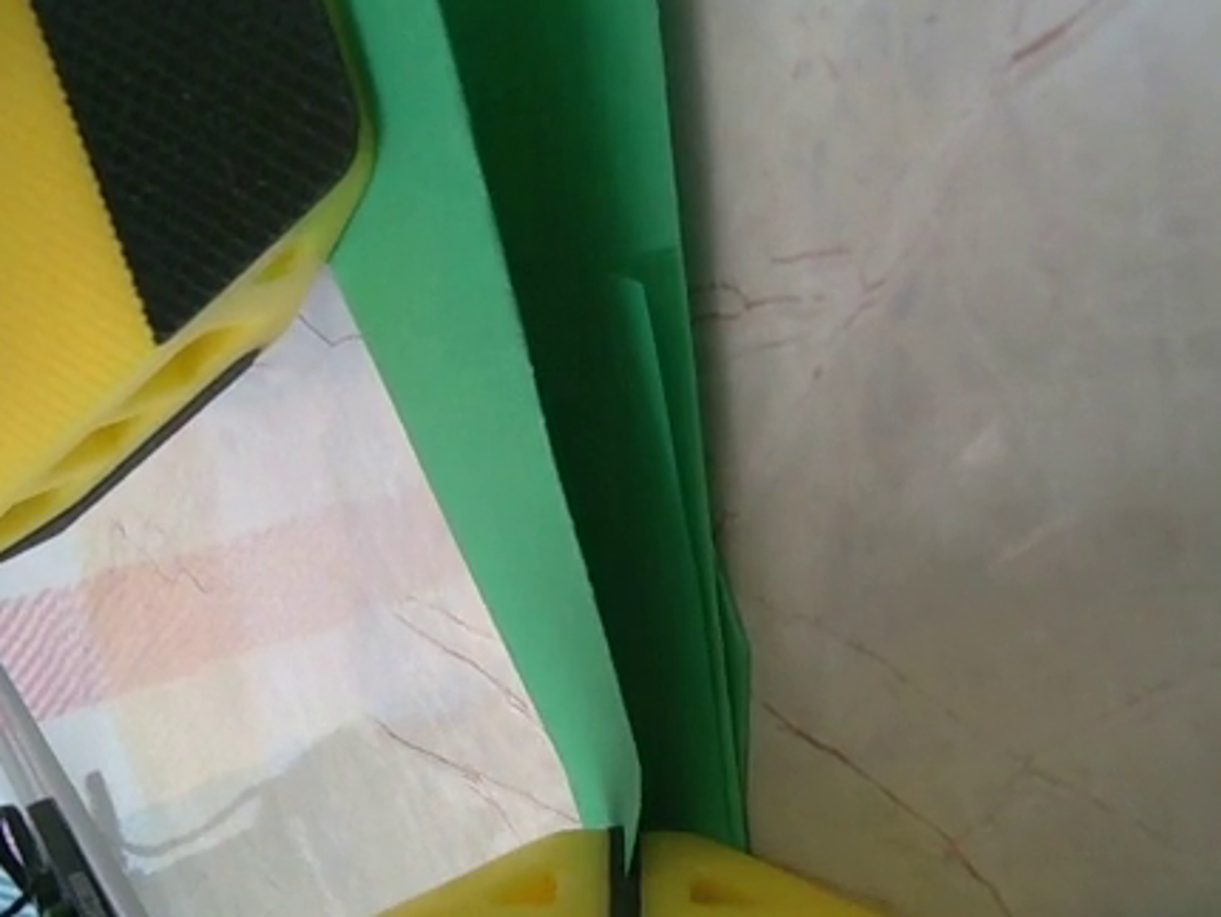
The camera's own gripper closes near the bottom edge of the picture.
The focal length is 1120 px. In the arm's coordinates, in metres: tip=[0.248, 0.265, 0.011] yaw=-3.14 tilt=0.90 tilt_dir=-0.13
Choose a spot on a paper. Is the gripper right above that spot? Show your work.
Paper: pixel (515, 359)
Going straight down, the gripper lands at: (669, 870)
Gap right in the picture ≈ -0.007 m
Gap up in the picture ≈ 0.045 m
Picture right, in the arm's axes = (cos(yaw), sin(yaw)) = (cos(-3.14), sin(-3.14)) = (-1.000, -0.002)
Picture up, in the arm's axes = (-sin(yaw), cos(yaw)) = (0.002, -1.000)
Move = gap right × picture right + gap up × picture up = -0.007 × (-1.000, -0.002) + 0.045 × (0.002, -1.000) = (0.007, -0.045) m
Target = tip + move = (0.248, 0.265) + (0.007, -0.045) = (0.255, 0.220) m
Length of the move = √(0.007² + (-0.045)²) = 0.046 m
Lined up (within 0.02 m)? 0.046 ≥ 0.02, so no
